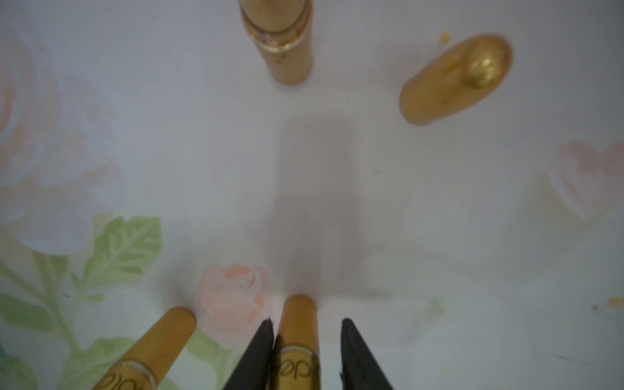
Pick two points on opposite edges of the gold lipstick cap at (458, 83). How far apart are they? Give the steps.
Physical span ~ 1.7 cm
Edges: (441, 54), (471, 105)
Apparent span = sqrt((471 - 441)**2 + (105 - 54)**2) = 59 px
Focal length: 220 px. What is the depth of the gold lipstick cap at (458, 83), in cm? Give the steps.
Distance from the camera = focal length * physical span / apparent span = 220 * 1.7 / 59 = 6.3 cm
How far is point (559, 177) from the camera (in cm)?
9.6
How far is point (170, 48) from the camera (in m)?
0.093
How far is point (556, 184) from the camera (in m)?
0.096
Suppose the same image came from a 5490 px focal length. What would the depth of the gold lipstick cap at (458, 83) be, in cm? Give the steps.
Distance from the camera = focal length * physical span / apparent span = 5490 * 1.7 / 59 = 158.2 cm
